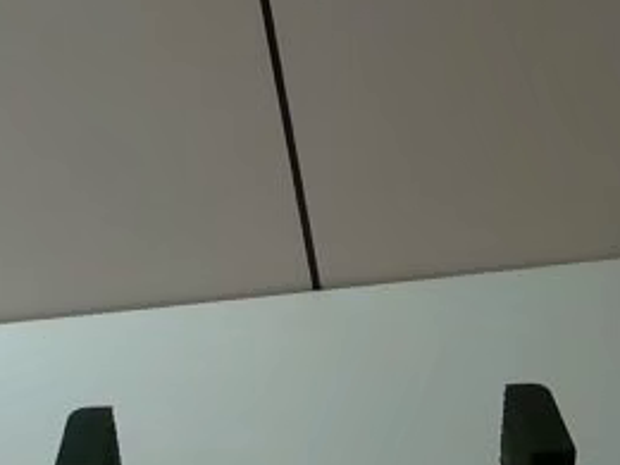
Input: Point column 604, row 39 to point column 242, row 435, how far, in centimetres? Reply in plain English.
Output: My estimate is 24.1cm.
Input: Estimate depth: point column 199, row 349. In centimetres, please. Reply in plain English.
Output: About 48.1cm from the camera.
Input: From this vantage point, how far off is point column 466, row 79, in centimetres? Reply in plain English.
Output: 43.6cm from the camera.
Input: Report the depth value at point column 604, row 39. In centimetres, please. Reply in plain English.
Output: It's 42.1cm away.
